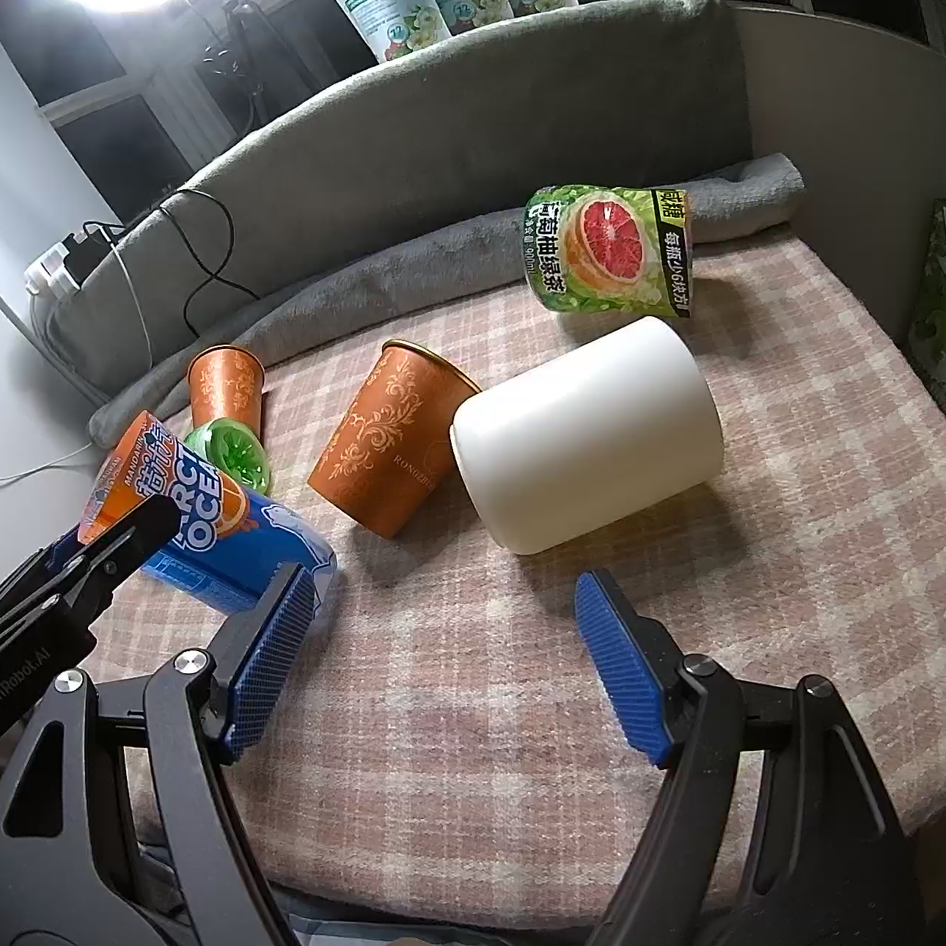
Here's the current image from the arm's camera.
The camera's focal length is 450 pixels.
Prompt: If the copper cup @ (386, 454) and the white cup @ (611, 427) got mixed up and traded places, where would the white cup @ (611, 427) sit relative to the copper cup @ (386, 454) afterward, left or right?
Response: left

Prompt: A speaker who always confuses left and right asks for 'the left one' of the grapefruit-label cup @ (598, 248) and the copper cup @ (386, 454) in this picture. Which do they actually want, the grapefruit-label cup @ (598, 248) or the copper cup @ (386, 454)?
Response: the grapefruit-label cup

